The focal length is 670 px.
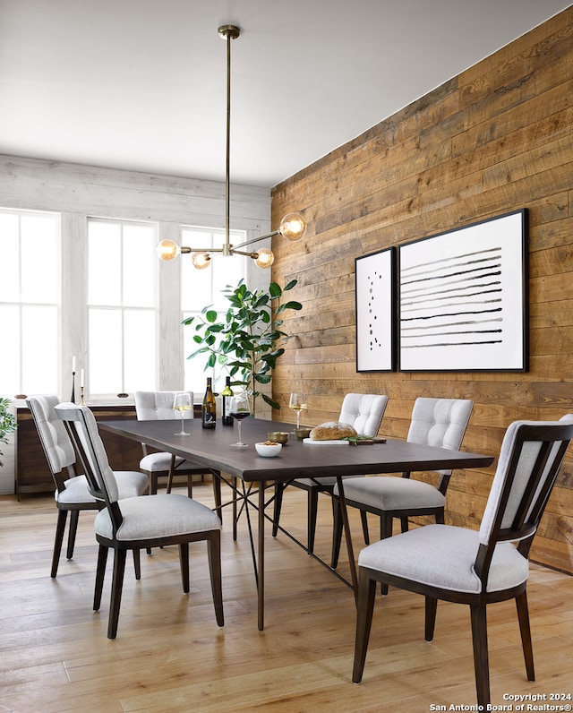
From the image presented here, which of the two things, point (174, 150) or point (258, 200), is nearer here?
point (174, 150)

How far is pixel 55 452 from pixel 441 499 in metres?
1.92

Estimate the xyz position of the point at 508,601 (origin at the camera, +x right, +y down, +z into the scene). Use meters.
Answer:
(0.99, 1.09, 2.98)

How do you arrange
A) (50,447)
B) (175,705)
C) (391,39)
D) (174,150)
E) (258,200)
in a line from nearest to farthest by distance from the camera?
(175,705), (50,447), (391,39), (174,150), (258,200)

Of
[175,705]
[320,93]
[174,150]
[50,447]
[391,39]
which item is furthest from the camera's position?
[174,150]

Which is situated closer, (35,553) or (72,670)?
(72,670)

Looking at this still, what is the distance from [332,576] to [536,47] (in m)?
3.08

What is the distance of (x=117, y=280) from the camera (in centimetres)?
648

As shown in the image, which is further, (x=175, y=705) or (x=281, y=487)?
(x=281, y=487)

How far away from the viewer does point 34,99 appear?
15.8 ft

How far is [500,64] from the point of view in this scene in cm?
399

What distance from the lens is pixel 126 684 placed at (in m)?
2.20

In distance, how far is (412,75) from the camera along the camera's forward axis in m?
4.39

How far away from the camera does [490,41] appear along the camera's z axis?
3.93 meters

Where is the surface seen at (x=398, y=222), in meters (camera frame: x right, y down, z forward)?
(0.83, -0.98, 4.91)

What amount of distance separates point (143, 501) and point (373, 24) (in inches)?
113

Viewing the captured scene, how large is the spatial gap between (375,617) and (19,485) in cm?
368

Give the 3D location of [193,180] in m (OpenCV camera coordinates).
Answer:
(-0.93, -1.77, 6.73)

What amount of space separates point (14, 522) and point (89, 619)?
2167 mm

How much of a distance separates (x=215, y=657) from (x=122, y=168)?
16.7ft

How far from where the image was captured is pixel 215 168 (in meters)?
6.42

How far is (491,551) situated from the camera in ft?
6.30

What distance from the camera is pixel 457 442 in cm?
323
